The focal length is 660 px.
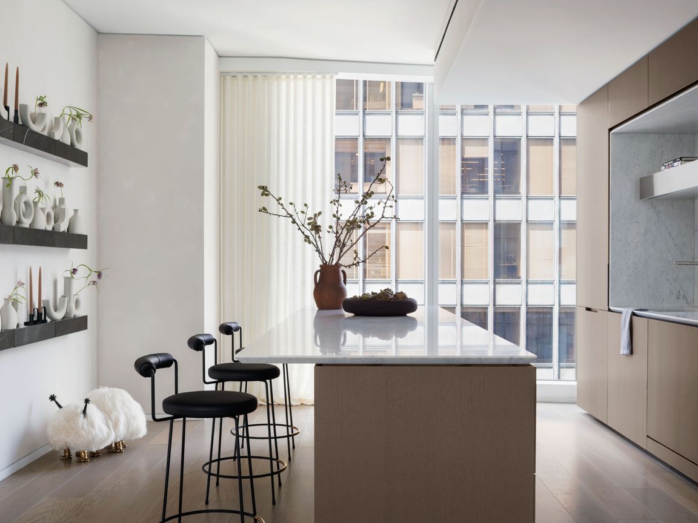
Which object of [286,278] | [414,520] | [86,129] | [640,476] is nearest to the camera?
[414,520]

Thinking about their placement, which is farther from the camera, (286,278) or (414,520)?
(286,278)

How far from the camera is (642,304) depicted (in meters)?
4.43

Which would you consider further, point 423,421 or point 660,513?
point 660,513

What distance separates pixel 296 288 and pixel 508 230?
1.84 metres

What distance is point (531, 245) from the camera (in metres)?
5.51

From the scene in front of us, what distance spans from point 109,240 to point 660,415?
12.5 ft

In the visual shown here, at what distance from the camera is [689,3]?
3057mm

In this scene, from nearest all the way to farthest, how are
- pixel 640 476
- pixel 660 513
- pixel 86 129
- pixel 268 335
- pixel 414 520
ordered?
1. pixel 414 520
2. pixel 268 335
3. pixel 660 513
4. pixel 640 476
5. pixel 86 129

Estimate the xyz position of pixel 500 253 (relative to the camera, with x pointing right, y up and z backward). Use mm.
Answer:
(1272, 68, -5500)

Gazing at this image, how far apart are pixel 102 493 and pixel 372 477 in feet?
5.86

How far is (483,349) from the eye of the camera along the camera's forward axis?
2.06 m

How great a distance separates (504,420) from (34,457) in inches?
117

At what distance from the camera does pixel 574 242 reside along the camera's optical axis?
5512 mm

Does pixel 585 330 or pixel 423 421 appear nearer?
pixel 423 421

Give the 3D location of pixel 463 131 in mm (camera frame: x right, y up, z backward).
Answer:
(972, 1105, -5555)

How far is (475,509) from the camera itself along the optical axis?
2021 millimetres

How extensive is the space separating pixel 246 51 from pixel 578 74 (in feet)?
8.37

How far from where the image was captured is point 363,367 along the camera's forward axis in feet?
6.66

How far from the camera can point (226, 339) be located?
533 centimetres

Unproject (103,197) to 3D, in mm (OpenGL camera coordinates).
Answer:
(-1793, 466, -4789)

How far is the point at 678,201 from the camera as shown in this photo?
4.49m

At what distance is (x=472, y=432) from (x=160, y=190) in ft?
11.4
